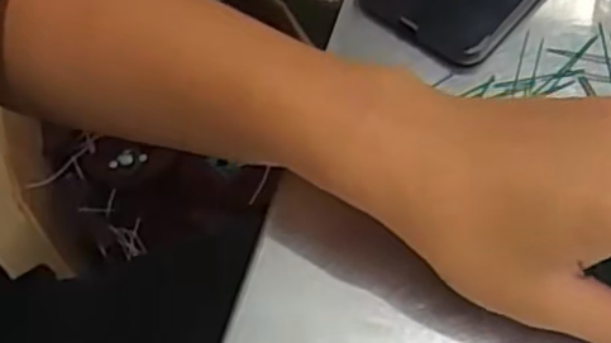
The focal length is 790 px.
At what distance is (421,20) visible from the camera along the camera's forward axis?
1.230ft

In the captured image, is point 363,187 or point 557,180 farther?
point 363,187

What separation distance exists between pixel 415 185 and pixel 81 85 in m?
0.170

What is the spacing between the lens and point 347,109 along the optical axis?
0.948 feet

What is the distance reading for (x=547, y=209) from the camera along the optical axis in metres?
0.252

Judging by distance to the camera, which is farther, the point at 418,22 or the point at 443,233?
the point at 418,22

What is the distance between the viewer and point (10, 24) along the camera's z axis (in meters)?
0.362

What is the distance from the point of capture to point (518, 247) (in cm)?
26.0

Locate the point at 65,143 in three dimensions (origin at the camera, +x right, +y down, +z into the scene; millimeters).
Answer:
(-262, -32, 914)

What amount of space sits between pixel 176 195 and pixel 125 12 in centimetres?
52.9

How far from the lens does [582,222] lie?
249 millimetres

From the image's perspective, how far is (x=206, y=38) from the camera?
32.7cm

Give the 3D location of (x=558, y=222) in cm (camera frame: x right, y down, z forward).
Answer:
(8.3, 1.7, 25.2)

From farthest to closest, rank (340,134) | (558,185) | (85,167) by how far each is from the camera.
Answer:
1. (85,167)
2. (340,134)
3. (558,185)

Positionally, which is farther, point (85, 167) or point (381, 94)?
point (85, 167)

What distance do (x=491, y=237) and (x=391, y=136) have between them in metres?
0.051

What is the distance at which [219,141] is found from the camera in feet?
1.123

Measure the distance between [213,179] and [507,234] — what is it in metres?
0.612

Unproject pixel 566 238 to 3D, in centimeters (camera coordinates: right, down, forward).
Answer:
(8.6, 2.3, 25.3)

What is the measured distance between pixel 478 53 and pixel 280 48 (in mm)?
102

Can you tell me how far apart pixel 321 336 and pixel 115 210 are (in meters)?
0.596

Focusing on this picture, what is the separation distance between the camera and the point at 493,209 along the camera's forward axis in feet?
0.852

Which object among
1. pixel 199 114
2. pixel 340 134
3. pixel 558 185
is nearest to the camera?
pixel 558 185
